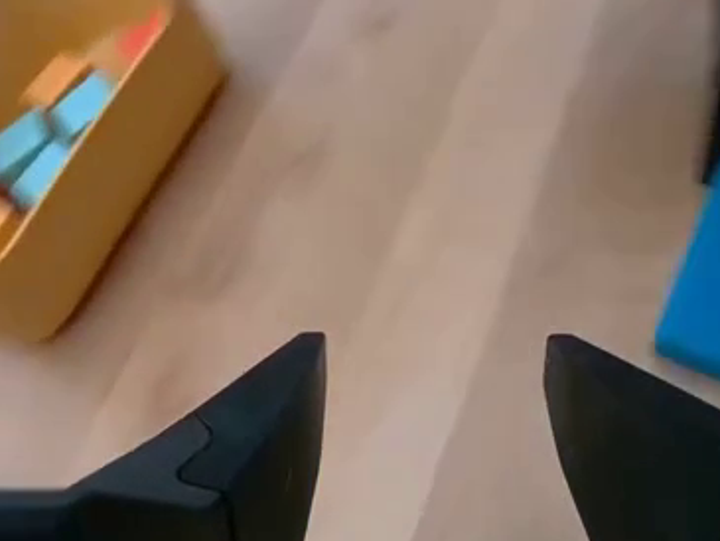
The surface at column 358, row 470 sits 8 inches from the camera.
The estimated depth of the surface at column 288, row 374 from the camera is 3 inches.
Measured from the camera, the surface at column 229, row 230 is 11 inches away.
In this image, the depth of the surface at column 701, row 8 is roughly 9 inches.
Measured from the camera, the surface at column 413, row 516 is 8 inches away.
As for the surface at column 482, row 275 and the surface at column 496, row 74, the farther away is the surface at column 496, row 74.
